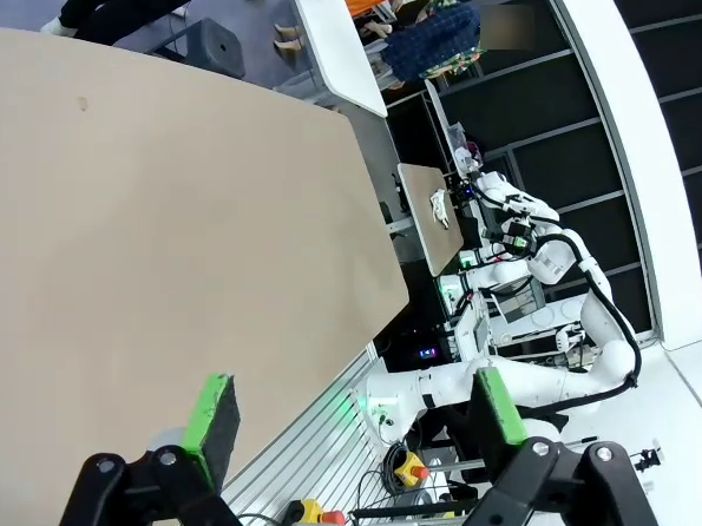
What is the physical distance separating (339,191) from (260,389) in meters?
0.586

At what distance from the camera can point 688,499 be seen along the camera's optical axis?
5.643 ft

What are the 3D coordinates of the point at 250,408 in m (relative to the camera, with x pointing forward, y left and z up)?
(0.556, 0.138, -0.200)

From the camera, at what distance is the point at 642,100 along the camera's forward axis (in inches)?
131.45

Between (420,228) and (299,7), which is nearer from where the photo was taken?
(299,7)

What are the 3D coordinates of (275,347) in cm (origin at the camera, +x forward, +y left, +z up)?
(64.6, 11.7, -13.0)

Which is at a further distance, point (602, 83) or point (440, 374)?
point (602, 83)

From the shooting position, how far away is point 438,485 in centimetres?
131.4

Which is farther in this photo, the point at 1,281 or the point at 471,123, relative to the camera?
the point at 471,123

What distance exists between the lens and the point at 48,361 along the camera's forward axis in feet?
1.057

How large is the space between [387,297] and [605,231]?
385.0 cm

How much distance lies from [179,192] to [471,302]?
220.6 cm

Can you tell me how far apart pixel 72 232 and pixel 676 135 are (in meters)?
4.762

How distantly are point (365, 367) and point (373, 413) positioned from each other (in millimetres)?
138

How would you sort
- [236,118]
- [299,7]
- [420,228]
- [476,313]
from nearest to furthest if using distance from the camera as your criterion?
[236,118]
[299,7]
[420,228]
[476,313]

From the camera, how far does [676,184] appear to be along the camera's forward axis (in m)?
3.352

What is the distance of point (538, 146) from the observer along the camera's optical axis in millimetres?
4077

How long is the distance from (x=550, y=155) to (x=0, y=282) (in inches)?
180.95

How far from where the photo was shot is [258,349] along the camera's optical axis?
0.608m

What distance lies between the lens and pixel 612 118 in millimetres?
3527

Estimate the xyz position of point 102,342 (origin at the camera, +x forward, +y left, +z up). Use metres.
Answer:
(0.384, 0.256, -0.082)

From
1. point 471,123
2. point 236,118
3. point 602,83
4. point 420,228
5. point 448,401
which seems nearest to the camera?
point 236,118

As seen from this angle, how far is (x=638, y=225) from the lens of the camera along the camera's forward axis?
368.6 centimetres
